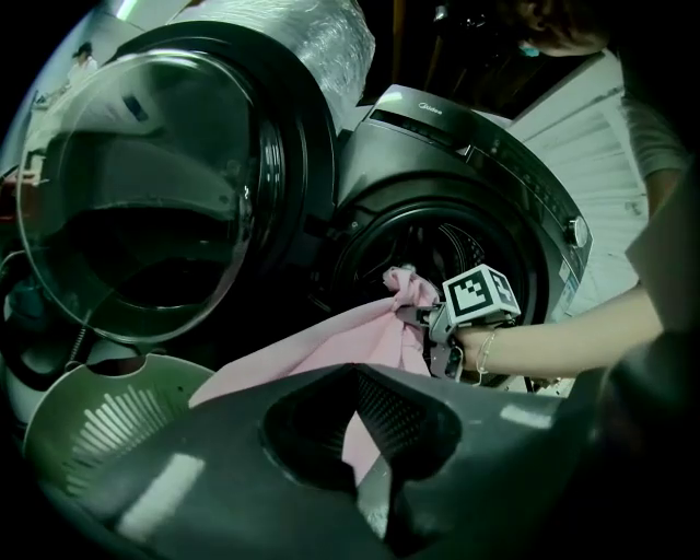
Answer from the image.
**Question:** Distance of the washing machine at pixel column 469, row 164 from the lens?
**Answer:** Around 202 millimeters.

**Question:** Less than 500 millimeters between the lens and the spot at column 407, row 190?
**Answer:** Yes.

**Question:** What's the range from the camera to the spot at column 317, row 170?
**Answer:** Around 184 millimeters.

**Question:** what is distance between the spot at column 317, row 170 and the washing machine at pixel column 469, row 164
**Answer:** Around 244 millimeters.

